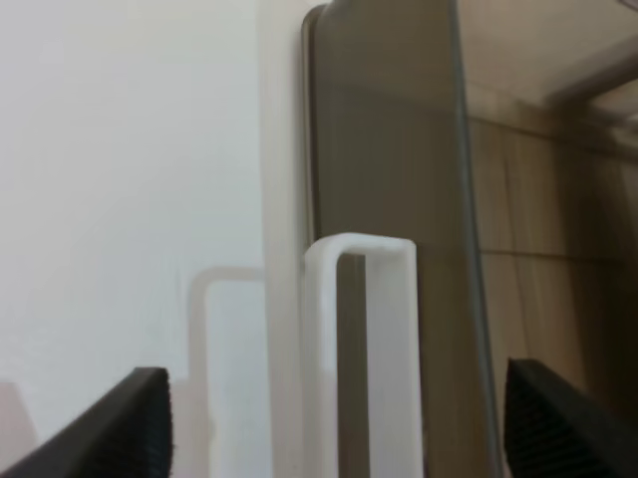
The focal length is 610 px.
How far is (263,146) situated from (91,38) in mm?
68

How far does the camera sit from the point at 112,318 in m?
0.189

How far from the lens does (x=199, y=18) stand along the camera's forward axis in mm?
223

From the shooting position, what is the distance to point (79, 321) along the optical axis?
0.183 meters

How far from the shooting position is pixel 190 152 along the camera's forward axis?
0.213 m

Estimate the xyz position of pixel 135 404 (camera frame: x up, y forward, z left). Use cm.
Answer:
(-2.7, 10.0, 3.0)

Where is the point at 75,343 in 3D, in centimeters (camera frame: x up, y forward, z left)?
(-3.1, 18.2, 7.3)

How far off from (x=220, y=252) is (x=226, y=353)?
35 mm

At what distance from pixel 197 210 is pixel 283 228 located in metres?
0.035

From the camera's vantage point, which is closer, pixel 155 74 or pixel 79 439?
pixel 79 439

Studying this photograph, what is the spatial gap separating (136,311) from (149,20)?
0.328 ft

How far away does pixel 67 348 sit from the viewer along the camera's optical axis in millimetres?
181

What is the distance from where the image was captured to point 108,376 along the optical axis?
0.610 ft

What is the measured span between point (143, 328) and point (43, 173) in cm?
5.6

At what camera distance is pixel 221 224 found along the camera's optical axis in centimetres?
21.5

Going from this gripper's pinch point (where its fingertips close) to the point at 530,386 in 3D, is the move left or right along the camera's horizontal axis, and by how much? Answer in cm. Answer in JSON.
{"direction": "right", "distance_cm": 3.3}

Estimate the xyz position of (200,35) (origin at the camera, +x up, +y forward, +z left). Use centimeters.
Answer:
(7.4, 22.2, 4.4)

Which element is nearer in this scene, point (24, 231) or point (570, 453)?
point (570, 453)

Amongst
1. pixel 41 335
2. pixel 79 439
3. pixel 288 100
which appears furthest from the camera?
pixel 288 100

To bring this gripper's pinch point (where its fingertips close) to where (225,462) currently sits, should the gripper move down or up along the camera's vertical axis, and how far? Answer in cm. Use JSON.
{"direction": "down", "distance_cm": 4.4}

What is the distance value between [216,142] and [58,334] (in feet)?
0.275

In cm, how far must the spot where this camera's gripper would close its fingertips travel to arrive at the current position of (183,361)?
9.4

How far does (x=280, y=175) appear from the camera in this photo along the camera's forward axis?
0.764ft

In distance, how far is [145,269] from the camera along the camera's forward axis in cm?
19.7

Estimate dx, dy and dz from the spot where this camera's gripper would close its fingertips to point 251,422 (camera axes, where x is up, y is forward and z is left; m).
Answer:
(-0.033, 0.091, 0.026)

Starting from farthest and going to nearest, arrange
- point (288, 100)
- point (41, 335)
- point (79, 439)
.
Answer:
point (288, 100)
point (41, 335)
point (79, 439)

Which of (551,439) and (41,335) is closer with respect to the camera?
(551,439)
